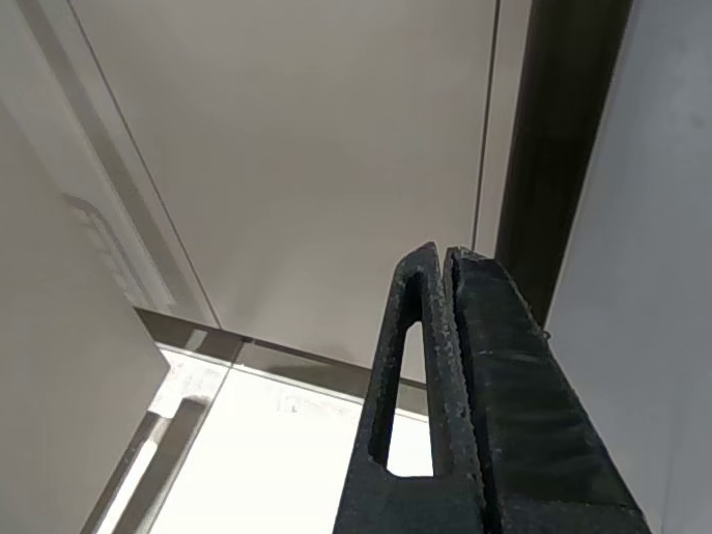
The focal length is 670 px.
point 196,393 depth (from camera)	896mm
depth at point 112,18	497mm
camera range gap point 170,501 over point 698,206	483mm
